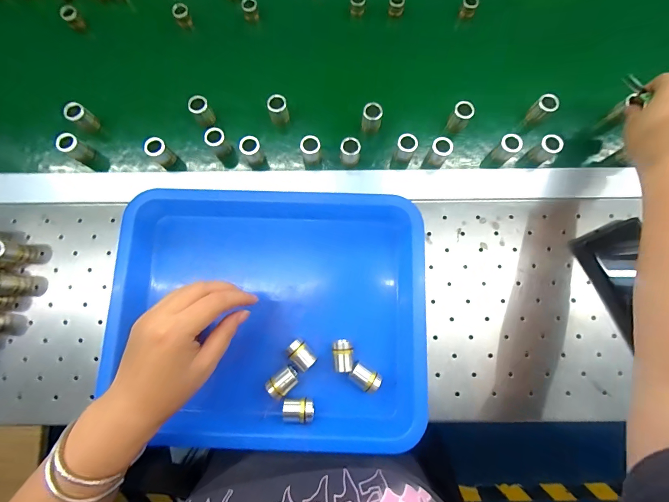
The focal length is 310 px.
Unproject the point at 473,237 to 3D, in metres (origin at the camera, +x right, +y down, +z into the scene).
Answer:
(0.163, -0.016, 0.366)

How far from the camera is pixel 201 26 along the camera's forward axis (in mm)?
428

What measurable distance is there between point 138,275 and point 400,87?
0.440 meters

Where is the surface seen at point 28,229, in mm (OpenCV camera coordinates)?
(-353, -25, 361)

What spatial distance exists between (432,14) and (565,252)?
36.5 centimetres

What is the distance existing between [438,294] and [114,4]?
572 mm

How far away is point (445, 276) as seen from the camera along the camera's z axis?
0.358 meters

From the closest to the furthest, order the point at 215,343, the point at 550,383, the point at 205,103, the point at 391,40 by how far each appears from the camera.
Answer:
the point at 215,343, the point at 550,383, the point at 205,103, the point at 391,40

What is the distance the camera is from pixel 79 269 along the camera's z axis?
356 millimetres

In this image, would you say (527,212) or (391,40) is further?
(391,40)

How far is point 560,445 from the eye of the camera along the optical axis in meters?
0.312

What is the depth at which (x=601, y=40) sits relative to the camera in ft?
1.572

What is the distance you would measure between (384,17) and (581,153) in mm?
338

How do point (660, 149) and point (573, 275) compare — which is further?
point (573, 275)

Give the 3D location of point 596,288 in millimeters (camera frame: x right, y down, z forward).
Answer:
(298, 43, 355)

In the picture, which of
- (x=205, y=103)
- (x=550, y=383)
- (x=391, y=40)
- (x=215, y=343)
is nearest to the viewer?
(x=215, y=343)

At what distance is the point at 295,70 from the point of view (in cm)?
44.1

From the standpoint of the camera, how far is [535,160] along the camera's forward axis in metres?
0.386

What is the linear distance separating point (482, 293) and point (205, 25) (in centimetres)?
50.2

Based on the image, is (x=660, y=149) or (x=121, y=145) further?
(x=121, y=145)

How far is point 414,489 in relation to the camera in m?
0.232

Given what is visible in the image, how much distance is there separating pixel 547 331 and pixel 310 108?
40.6 centimetres

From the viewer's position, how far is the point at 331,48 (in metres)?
0.447
